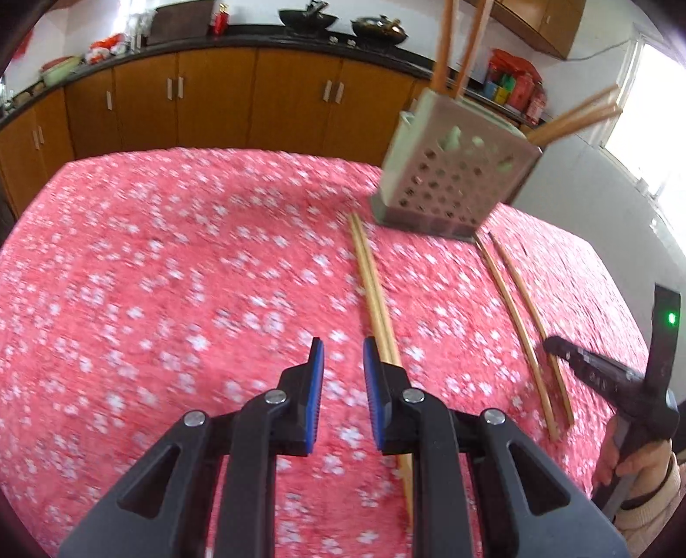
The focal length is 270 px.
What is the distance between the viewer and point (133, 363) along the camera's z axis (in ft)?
0.414

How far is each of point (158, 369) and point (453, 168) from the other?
28.3 cm

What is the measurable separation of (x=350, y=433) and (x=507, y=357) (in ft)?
0.523

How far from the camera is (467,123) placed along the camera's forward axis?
17.7 centimetres

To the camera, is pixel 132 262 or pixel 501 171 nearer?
pixel 132 262

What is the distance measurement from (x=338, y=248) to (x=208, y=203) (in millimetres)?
136

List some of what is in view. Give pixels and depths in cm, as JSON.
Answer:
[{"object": "red floral worktop", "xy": [180, 266], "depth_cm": 18.1}]

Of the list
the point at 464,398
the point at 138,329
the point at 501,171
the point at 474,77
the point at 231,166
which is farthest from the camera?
the point at 474,77

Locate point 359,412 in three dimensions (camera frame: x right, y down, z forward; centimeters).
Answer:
(1.0, 8.2, 15.0)

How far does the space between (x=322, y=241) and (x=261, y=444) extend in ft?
0.641

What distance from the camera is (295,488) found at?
112 millimetres

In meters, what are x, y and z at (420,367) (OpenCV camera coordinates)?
(0.056, 0.064, 0.180)

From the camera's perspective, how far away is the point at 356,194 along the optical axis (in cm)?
29.7

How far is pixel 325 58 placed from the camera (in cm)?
91.3

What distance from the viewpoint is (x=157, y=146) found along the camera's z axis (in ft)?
3.426

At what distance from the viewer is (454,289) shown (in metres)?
0.241

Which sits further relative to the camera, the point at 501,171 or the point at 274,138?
the point at 274,138

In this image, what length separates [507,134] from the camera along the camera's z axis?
180 millimetres
